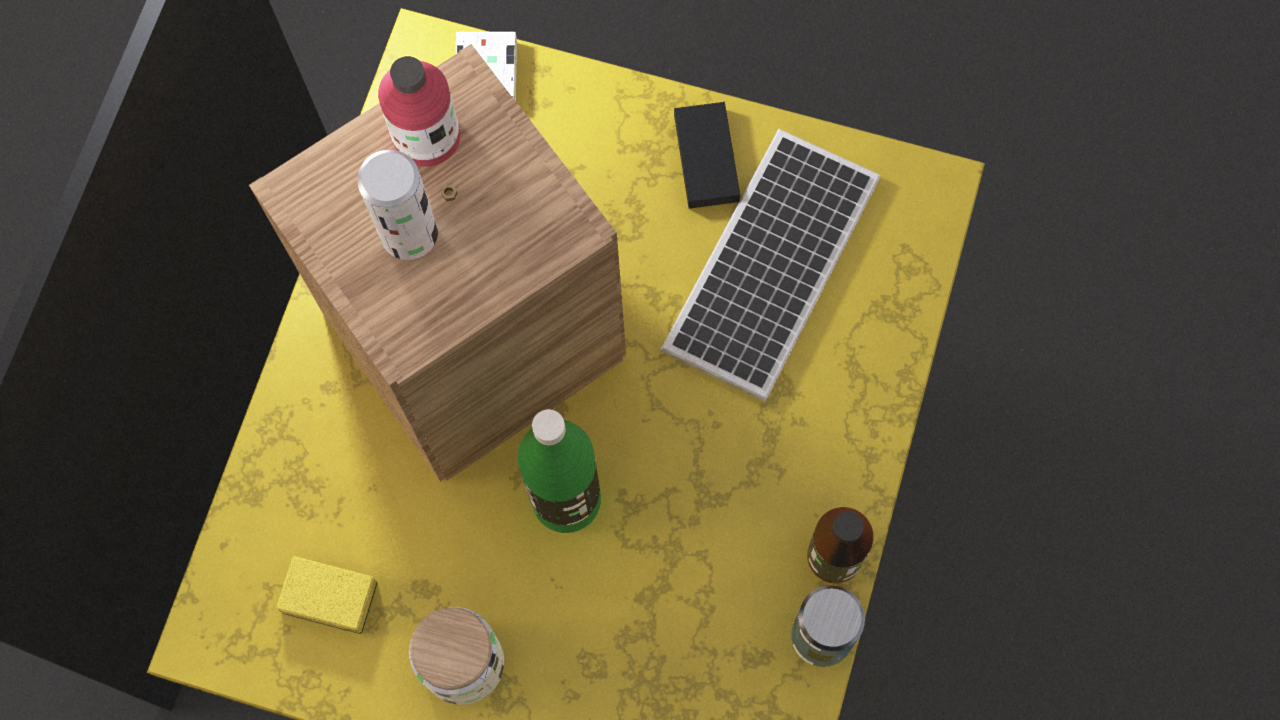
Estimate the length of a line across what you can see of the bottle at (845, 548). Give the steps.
Actual size ≈ 5.8 cm
Edges: (814, 532), (865, 558)
Size in the image = √((865 − 814)² + (558 − 532)²) = 57 px
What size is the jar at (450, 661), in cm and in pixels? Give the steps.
Actual size ≈ 8.6 cm
Edges: (426, 686), (488, 624)
Size in the image = √((488 − 426)² + (686 − 624)²) = 88 px
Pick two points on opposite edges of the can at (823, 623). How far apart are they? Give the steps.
Actual size ≈ 6.4 cm
Edges: (798, 611), (856, 640)
Size in the image = √((856 − 798)² + (640 − 611)²) = 65 px
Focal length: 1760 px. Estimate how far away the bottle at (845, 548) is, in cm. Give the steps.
Depth = focal length × actual size ÷ size in the image = 1760 × 5.8 ÷ 57 = 179.1 cm
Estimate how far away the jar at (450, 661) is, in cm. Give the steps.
Depth = focal length × actual size ÷ size in the image = 1760 × 8.6 ÷ 88 = 172.0 cm
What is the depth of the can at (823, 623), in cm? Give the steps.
Depth = focal length × actual size ÷ size in the image = 1760 × 6.4 ÷ 65 = 173.3 cm
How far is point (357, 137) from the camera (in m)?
1.652
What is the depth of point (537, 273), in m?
1.608
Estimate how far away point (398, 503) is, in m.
1.920
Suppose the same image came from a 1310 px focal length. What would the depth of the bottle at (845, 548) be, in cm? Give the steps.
Depth = focal length × actual size ÷ size in the image = 1310 × 5.8 ÷ 57 = 133.3 cm
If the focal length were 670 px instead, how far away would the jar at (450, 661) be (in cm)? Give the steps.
Depth = focal length × actual size ÷ size in the image = 670 × 8.6 ÷ 88 = 65.5 cm
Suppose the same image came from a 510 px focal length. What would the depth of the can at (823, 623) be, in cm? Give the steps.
Depth = focal length × actual size ÷ size in the image = 510 × 6.4 ÷ 65 = 50.2 cm
